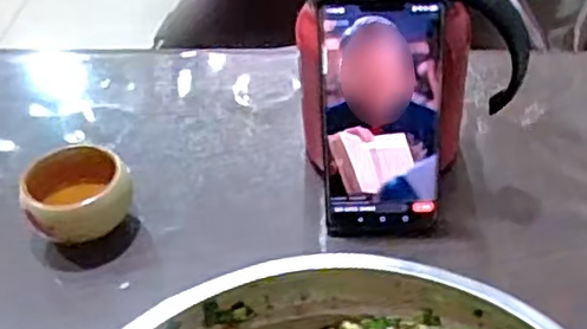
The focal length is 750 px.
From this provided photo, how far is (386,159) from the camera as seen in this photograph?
0.476 meters

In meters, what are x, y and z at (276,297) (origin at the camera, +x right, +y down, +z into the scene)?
(-0.008, 0.067, 0.380)

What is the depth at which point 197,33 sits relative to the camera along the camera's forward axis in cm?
94.1

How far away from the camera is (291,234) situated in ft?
1.671

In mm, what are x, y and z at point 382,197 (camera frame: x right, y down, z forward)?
(59, 21, 488)

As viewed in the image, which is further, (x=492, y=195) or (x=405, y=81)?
(x=492, y=195)

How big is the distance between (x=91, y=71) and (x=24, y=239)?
7.80 inches

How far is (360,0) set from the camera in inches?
17.06

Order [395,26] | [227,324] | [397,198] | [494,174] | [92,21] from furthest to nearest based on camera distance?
[92,21]
[494,174]
[397,198]
[395,26]
[227,324]

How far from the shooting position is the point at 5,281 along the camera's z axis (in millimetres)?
500

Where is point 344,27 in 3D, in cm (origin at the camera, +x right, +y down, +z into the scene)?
(3.0, -7.9, 43.8)

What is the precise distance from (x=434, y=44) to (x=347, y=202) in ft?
0.395

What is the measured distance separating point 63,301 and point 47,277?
2.3 centimetres

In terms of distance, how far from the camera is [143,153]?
577 millimetres

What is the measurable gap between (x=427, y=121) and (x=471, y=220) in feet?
0.322

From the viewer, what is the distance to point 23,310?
485mm

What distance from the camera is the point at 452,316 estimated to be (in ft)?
1.203

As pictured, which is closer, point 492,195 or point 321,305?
point 321,305

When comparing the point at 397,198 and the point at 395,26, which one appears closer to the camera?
the point at 395,26

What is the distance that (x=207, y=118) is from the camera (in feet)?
1.965

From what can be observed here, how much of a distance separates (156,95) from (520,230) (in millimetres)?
314

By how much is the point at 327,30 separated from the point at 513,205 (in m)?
0.191

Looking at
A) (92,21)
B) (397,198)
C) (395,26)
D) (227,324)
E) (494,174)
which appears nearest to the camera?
(227,324)
